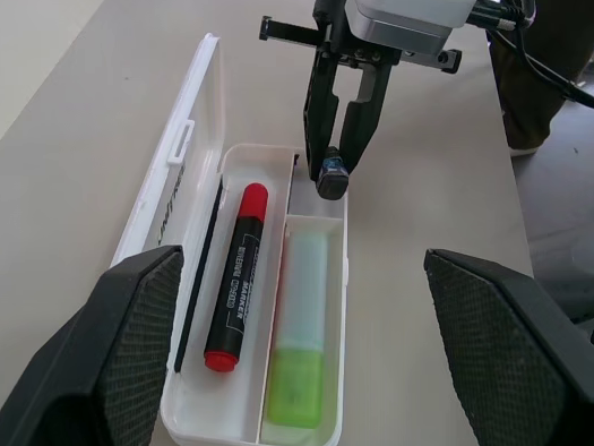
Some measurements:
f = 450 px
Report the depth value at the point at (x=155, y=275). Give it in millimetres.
81mm, roughly.
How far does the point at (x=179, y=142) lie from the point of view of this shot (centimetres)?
It's about 18.7cm away.
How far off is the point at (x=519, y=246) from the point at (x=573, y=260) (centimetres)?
20.1cm
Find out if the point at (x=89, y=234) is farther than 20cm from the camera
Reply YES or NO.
YES
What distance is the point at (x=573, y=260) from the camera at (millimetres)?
It's roughly 429mm from the lens.
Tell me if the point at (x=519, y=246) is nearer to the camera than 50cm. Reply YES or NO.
YES
